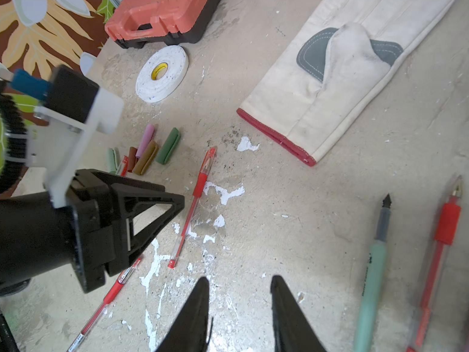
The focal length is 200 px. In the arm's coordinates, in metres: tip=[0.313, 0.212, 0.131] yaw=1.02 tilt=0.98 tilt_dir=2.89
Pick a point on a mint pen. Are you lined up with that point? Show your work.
Mint pen: at (372, 275)
Going straight down, the gripper lands at: (286, 281)
Offset right in the picture ~ 0.071 m
Offset up in the picture ~ 0.005 m
Picture right, in the arm's axes = (cos(yaw), sin(yaw)) = (cos(1.02), sin(1.02)) = (0.523, 0.852)
Picture up, in the arm's axes = (-sin(yaw), cos(yaw)) = (-0.852, 0.523)
Move = offset right * picture right + offset up * picture up = 0.071 * (0.523, 0.852) + 0.005 * (-0.852, 0.523) = (0.033, 0.063) m
Target = tip + move = (0.313, 0.212) + (0.033, 0.063) = (0.346, 0.275) m
Distance to move = sqrt(0.033**2 + 0.063**2) = 0.071 m
Lined up (within 0.02 m)? 0.071 >= 0.02, so no
